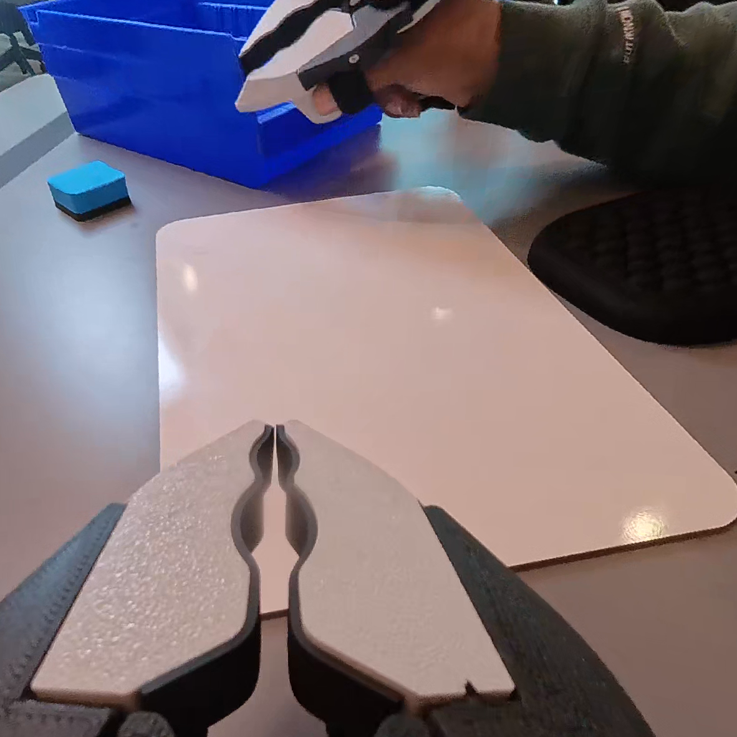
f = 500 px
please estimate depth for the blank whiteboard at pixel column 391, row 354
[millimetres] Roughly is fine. Its depth is about 280 mm.
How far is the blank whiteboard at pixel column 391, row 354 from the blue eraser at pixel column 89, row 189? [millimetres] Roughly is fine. I'd say 283 mm.
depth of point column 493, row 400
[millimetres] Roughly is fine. That's 257 mm.
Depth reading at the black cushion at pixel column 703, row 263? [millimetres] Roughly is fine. Maybe 324 mm.
